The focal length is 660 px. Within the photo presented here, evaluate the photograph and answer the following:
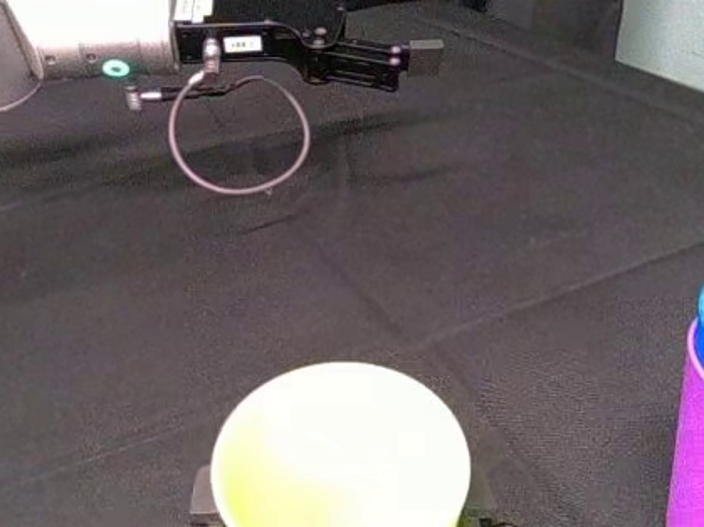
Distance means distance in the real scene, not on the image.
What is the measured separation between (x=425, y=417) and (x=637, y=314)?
0.640 feet

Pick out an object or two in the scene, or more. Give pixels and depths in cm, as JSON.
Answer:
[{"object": "cup", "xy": [341, 489], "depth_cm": 17.9}]

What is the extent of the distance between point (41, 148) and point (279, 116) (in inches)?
8.23

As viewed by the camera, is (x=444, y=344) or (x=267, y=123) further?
(x=267, y=123)

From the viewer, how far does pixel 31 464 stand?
26.6cm

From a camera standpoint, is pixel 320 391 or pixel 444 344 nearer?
pixel 320 391

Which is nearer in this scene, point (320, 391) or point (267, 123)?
point (320, 391)

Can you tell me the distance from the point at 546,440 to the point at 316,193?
240 mm

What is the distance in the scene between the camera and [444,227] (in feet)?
1.32

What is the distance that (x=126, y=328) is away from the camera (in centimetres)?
34.0

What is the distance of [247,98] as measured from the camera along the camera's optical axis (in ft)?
2.01

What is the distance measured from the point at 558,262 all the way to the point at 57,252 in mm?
301

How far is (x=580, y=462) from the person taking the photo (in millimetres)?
255

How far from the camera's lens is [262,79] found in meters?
0.66

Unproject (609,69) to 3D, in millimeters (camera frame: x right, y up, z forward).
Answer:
(223, 169, 599)

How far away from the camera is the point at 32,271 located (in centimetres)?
39.3

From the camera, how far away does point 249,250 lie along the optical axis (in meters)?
0.40

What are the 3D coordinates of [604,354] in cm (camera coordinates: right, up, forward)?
(11.2, -4.1, 30.3)
